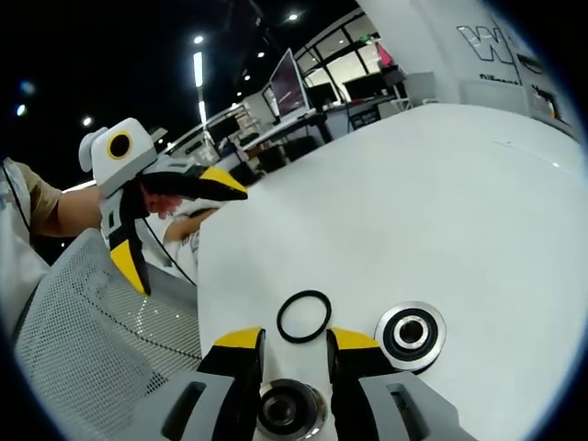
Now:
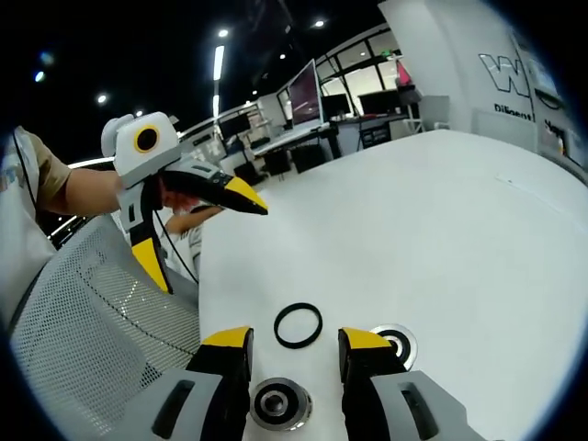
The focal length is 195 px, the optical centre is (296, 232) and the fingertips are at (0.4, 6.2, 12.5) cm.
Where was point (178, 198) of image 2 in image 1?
[162, 201]
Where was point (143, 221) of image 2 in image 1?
[121, 225]
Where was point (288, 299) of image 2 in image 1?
[291, 288]
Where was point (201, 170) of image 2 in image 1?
[177, 166]
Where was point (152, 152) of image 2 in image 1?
[127, 157]
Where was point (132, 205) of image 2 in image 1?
[112, 212]
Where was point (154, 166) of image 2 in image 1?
[131, 171]
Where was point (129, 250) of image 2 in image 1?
[109, 255]
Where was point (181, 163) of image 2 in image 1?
[158, 164]
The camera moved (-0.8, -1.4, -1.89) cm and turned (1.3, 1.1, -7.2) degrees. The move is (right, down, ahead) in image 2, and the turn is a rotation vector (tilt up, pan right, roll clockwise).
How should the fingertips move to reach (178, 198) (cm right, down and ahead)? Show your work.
Same point in image 1: (162, 201)
Lens distortion: too large to triangulate
Estimated depth ≈ 21.6 cm
Right of the camera ≈ -15.2 cm
Down from the camera ≈ -4.4 cm
From the fingertips = (right, down, depth) - fingertips = (-15.2, -4.4, 21.6) - (0.4, 6.2, 12.5) = (-15.6, -10.6, 9.1) cm
If I closed now, would that point be between the fingertips? no
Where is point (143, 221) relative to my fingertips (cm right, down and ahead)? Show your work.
Same point in image 1: (121, 225)
Lens distortion: too large to triangulate
Estimated depth ≈ 13.1 cm
Right of the camera ≈ -13.3 cm
Down from the camera ≈ -1.0 cm
From the fingertips = (right, down, depth) - fingertips = (-13.3, -1.0, 13.1) - (0.4, 6.2, 12.5) = (-13.7, -7.2, 0.6) cm
If I closed now, would that point be between the fingertips? no
